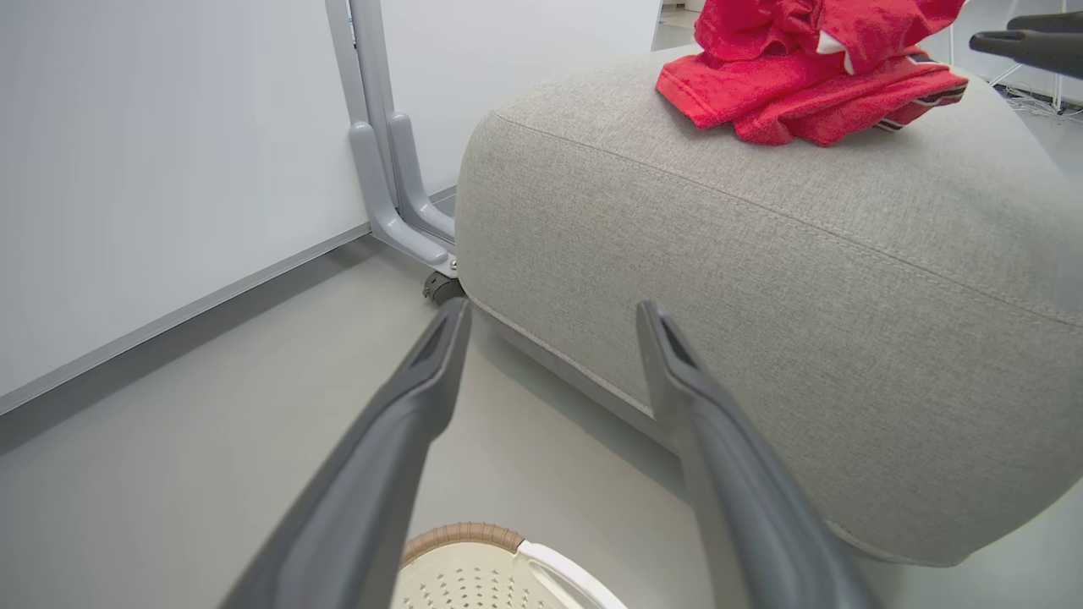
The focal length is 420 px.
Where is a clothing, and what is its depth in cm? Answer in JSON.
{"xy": [788, 77], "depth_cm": 28.9}
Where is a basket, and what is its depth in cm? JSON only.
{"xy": [475, 567], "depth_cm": 27.8}
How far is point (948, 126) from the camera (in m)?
0.35
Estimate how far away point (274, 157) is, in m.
0.52
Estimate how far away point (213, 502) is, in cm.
40.5
